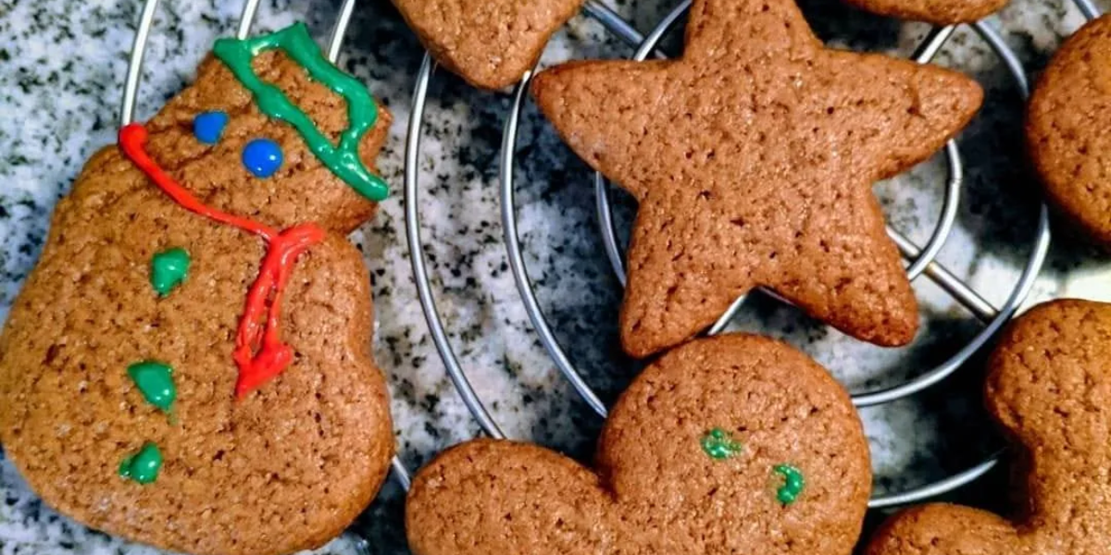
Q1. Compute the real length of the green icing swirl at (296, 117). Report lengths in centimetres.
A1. Looks like 3.3 cm.

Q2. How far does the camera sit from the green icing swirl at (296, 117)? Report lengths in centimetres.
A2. 26.0 cm or so.

